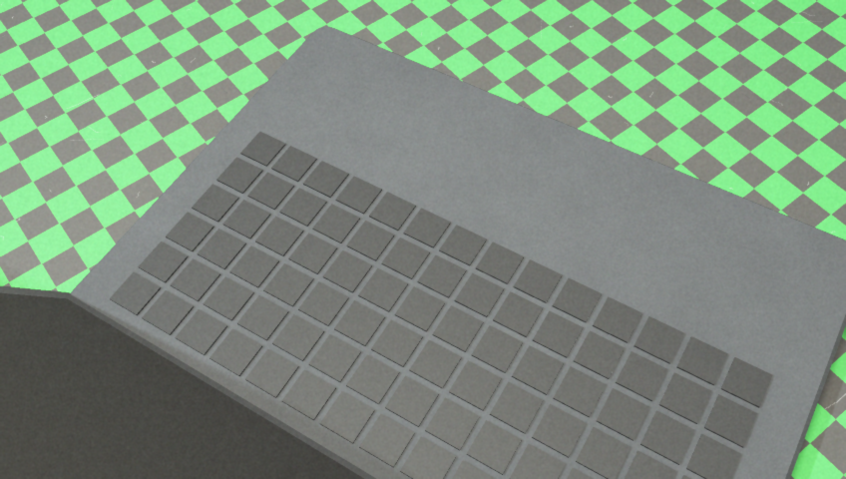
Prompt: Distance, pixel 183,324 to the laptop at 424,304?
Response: 105mm

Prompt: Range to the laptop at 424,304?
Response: 360mm

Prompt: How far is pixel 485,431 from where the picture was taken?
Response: 329mm

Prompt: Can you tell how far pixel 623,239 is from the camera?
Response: 377mm

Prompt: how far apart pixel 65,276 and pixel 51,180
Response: 61mm

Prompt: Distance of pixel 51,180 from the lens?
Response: 420mm

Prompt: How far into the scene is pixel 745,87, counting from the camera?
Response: 440mm

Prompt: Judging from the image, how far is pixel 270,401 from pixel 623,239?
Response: 172mm

